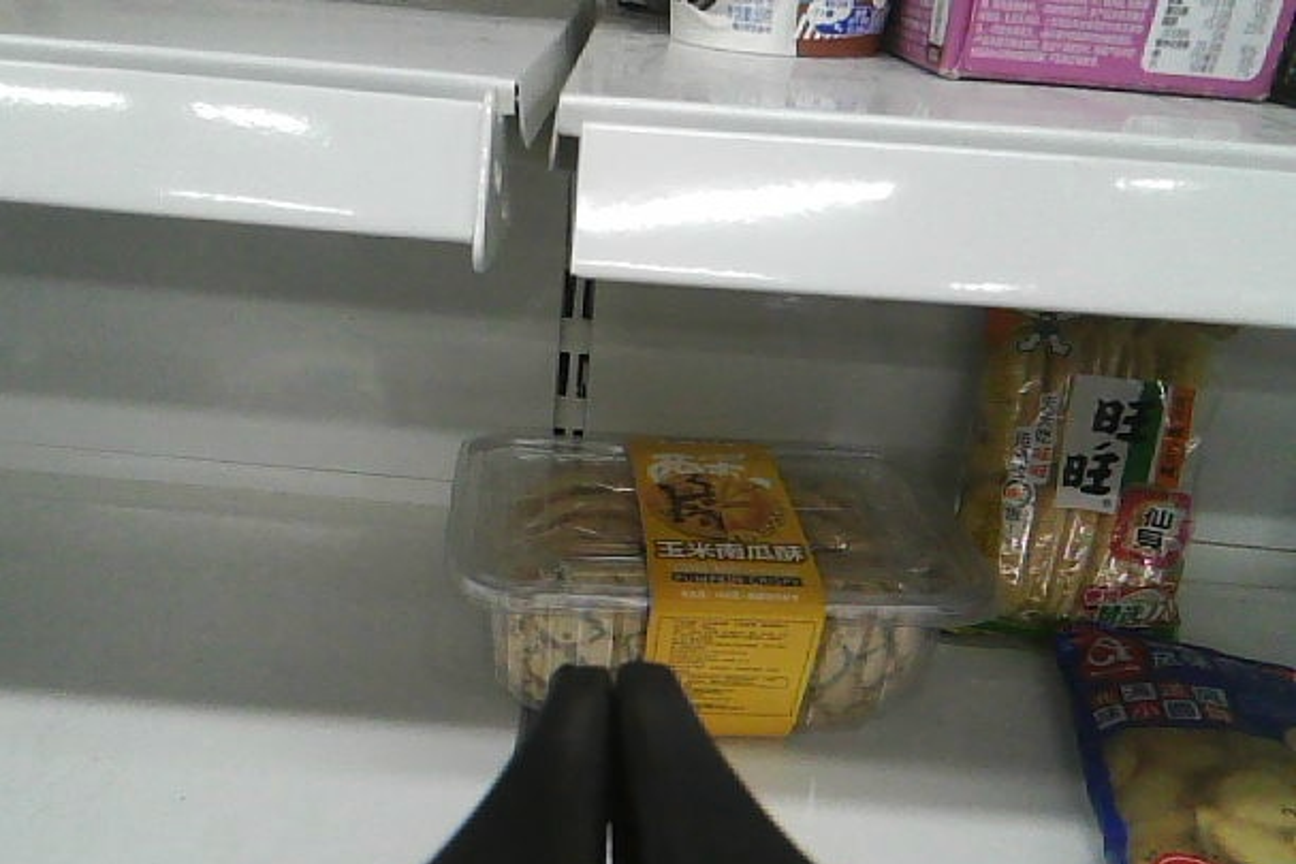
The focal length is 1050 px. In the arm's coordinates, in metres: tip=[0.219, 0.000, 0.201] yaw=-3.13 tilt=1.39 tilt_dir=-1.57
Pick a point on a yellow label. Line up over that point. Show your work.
Yellow label: pixel (737, 596)
Going straight down, the gripper lands: below the image
Error right in the image: about 0.069 m
Error up in the image: about 0.258 m
Image right, in the arm's axes = (cos(yaw), sin(yaw)) = (cos(-3.13), sin(-3.13)) = (-1.000, -0.012)
Image up, in the arm's axes = (-sin(yaw), cos(yaw)) = (0.012, -1.000)
Move = error right * image right + error up * image up = 0.069 * (-1.000, -0.012) + 0.258 * (0.012, -1.000) = (-0.066, -0.259) m
Target = tip + move = (0.219, 0.000) + (-0.066, -0.259) = (0.153, -0.259) m
Length of the move = sqrt((-0.066)^2 + (-0.259)^2) = 0.267 m
Lined up to begin with (within 0.02 m)? 0.267 >= 0.02, so no
